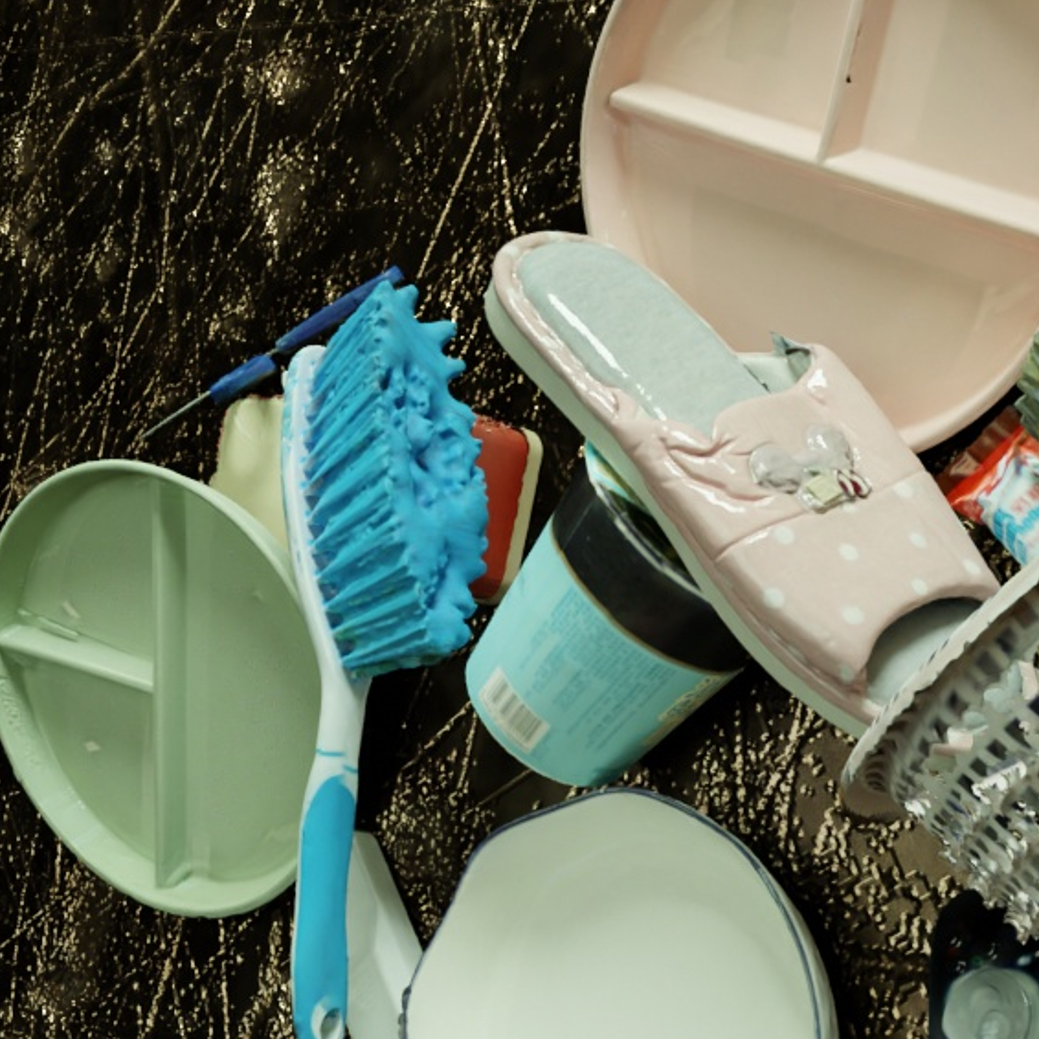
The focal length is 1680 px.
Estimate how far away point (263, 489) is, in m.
0.760
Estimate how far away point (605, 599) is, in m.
0.609
